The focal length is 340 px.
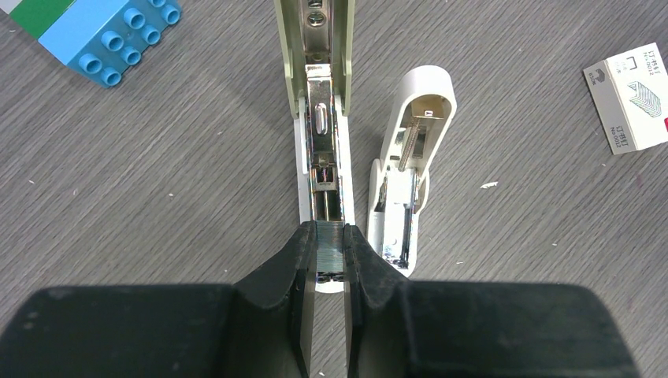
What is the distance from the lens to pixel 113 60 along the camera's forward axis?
18.1 centimetres

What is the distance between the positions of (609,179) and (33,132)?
13.13 inches

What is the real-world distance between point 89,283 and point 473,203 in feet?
0.723

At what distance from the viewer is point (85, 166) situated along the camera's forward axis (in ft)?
0.624

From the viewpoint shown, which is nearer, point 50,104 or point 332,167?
point 332,167

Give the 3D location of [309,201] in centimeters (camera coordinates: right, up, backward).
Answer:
(-1.2, -0.5, -16.5)

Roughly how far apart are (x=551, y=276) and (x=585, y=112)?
0.327ft

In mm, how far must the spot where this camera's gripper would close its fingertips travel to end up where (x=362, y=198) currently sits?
50

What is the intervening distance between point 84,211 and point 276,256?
0.493 ft

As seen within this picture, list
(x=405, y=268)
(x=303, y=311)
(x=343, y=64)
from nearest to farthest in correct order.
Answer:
(x=303, y=311) → (x=343, y=64) → (x=405, y=268)

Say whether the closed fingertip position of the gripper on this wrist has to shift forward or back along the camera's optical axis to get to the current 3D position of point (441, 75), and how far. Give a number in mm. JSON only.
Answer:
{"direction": "back", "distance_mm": 18}

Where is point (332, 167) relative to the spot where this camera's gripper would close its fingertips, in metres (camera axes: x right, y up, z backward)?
(0.002, 0.029, -0.016)

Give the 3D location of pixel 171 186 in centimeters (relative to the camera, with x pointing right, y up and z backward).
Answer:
(-9.2, 0.2, -19.1)

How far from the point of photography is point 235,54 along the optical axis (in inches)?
7.73

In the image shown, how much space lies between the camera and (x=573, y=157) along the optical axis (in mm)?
198

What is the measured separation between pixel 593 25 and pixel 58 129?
320 mm

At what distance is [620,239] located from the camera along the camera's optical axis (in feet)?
0.644

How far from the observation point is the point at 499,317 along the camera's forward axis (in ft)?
0.106

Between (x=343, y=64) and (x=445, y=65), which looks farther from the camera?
(x=445, y=65)

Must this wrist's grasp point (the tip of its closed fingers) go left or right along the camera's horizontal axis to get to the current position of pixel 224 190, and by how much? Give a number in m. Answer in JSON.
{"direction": "left", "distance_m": 0.059}

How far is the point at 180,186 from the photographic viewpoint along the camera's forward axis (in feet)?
0.627

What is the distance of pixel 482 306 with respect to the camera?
33 millimetres

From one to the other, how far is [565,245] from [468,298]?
0.667ft

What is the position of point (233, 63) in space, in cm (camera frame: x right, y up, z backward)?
(-5.8, 7.3, -19.6)

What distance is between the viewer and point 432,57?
20.0 cm

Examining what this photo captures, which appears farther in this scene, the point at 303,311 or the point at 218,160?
the point at 218,160

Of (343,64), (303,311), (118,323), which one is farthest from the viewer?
(343,64)
